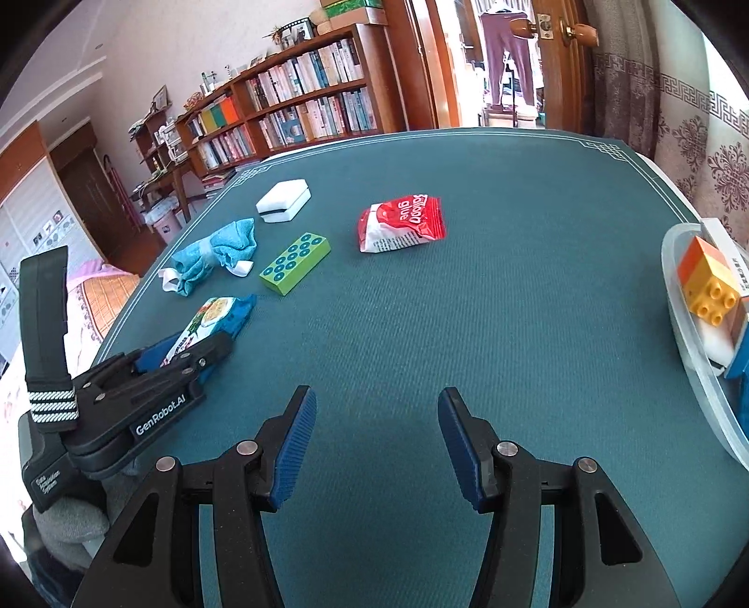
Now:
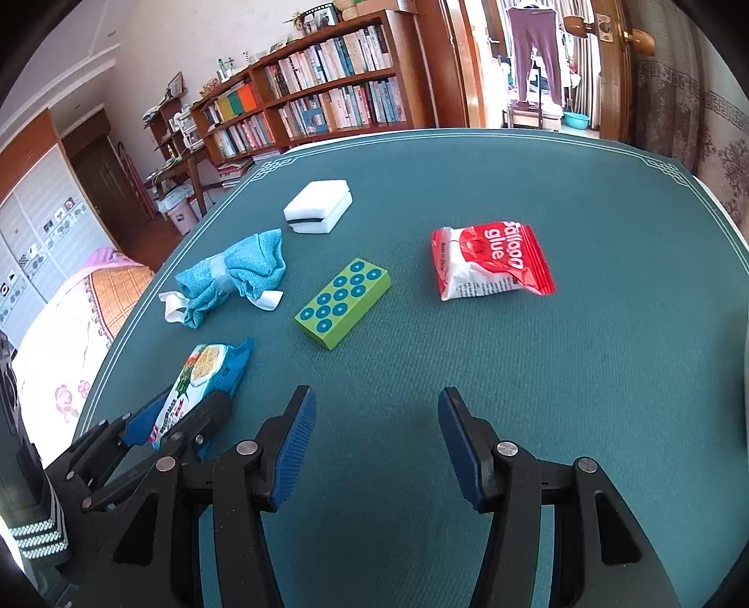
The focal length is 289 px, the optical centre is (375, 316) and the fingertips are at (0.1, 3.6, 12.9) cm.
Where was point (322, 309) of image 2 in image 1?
[278, 267]
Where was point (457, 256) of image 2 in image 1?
[372, 220]
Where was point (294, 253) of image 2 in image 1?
[264, 236]
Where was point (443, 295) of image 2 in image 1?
[361, 248]
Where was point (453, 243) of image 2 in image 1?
[371, 212]
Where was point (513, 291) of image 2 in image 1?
[421, 245]
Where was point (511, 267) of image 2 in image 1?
[411, 223]
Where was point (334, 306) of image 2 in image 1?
[287, 264]
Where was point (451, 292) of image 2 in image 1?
[368, 246]
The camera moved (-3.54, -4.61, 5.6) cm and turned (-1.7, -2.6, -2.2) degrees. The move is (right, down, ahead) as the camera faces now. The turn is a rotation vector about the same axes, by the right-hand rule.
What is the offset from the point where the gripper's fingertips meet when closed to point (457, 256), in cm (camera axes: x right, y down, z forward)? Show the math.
Same point in image 1: (372, 220)
Lens distortion: small
With the camera's turn undone = (372, 220) rotated by (1.7, 2.6, 2.2) degrees = (389, 211)
Disparity in x = 389 − 457 = -68 px
Pixels from centre = 389 − 375 = 14 px
Depth = (focal length × move right − pixels from centre × move ahead) ÷ disparity = (289 × (-3.54) − 14 × 5.6) ÷ (-68) = (-1023.06 − 78.4) ÷ (-68) = -1101.46 ÷ (-68) = 16.2 cm
Right of the camera ≈ 4.8 cm
Down from the camera ≈ -3.6 cm
From the fingertips = (right, down, depth) − fingertips = (4.8, -3.6, 16.2) − (0.1, 3.6, 12.9) = (4.7, -7.2, 3.3) cm
Between the fingers? no
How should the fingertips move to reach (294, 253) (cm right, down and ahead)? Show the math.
Same point in image 1: (264, 236)
Lens distortion: too large to triangulate
Depth ≈ 24.2 cm
Right of the camera ≈ -7.1 cm
Down from the camera ≈ -5.5 cm
From the fingertips = (right, down, depth) − fingertips = (-7.1, -5.5, 24.2) − (0.1, 3.6, 12.9) = (-7.2, -9.1, 11.3) cm
Between the fingers? no
